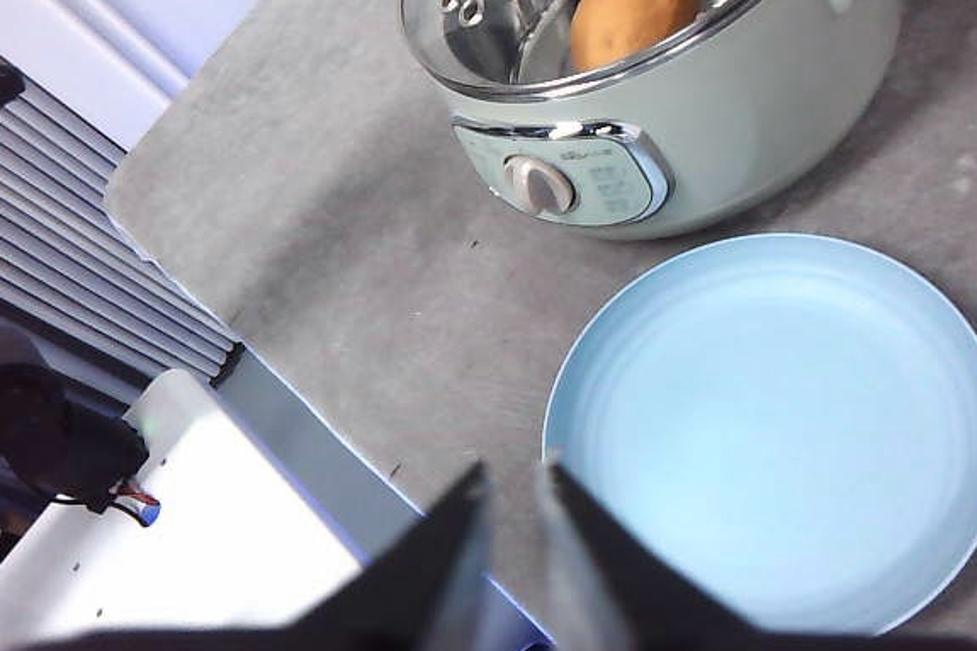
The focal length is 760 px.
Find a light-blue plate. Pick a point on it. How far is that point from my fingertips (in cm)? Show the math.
Where the fingertips would meet: at (515, 480), depth: about 13.4 cm
Light-blue plate: at (780, 407), depth: about 36.3 cm
Ahead = object depth - fingertip depth = 36.3 - 13.4 = 22.9 cm
Right of the fingertips: about 12.5 cm
Down from the fingertips: about 0.9 cm
Straight-line distance = sqrt(ahead^2 + right^2 + down^2) = sqrt(22.9^2 + 12.5^2 + 0.9^2) = 26.1 cm
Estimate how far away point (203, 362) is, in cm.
171.7
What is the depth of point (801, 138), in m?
0.370
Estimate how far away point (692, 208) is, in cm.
39.0
